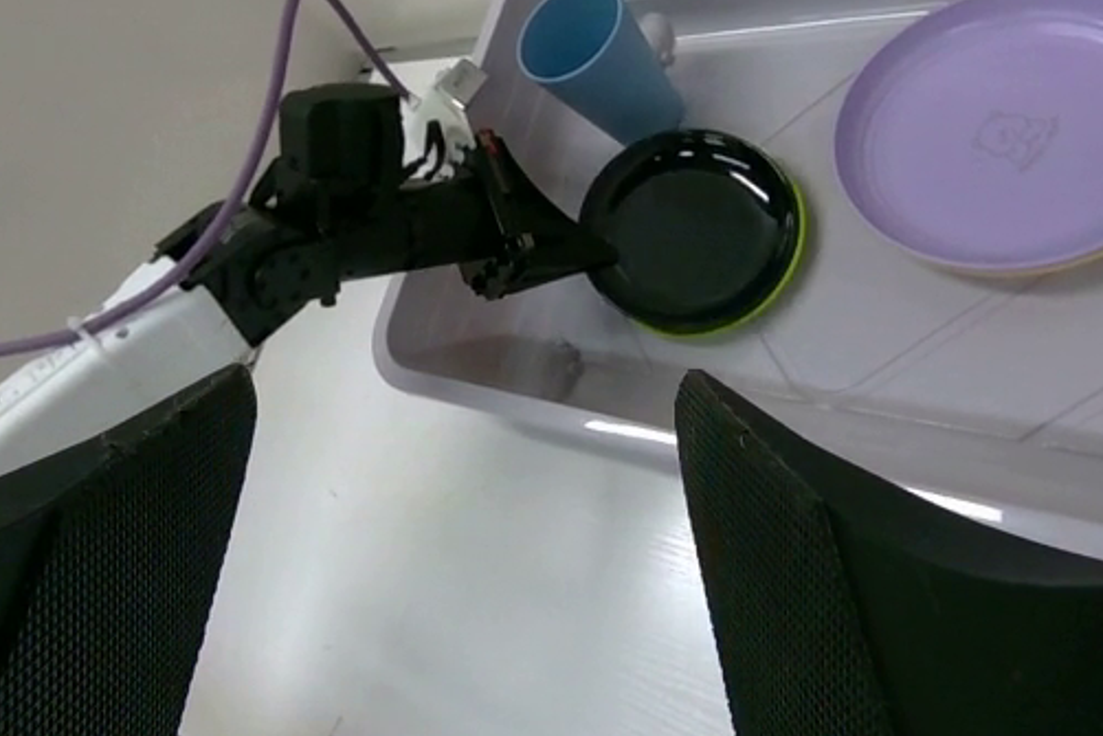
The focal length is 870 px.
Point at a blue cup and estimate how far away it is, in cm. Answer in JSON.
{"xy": [596, 77], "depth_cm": 60.3}
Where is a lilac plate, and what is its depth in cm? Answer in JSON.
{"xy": [1007, 139], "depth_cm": 52.0}
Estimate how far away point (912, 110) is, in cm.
56.0
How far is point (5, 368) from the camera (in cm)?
77.5
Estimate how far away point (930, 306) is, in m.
0.520
